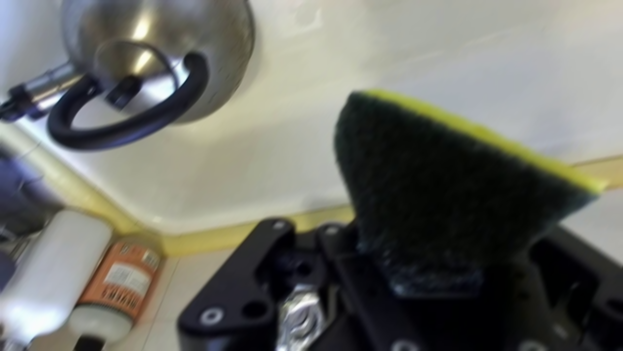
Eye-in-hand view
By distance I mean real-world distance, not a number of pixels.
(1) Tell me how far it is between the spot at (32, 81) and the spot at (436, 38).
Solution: 43.9 cm.
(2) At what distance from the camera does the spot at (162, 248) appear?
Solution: 50.7 cm.
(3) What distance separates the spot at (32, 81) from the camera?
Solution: 35.7 cm.
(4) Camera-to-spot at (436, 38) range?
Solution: 42.8 cm.
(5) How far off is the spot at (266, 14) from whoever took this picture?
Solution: 42.5 cm.
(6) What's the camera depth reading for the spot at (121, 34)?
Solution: 32.3 cm.
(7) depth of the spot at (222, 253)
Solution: 47.5 cm.
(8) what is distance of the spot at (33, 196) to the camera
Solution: 42.3 cm.
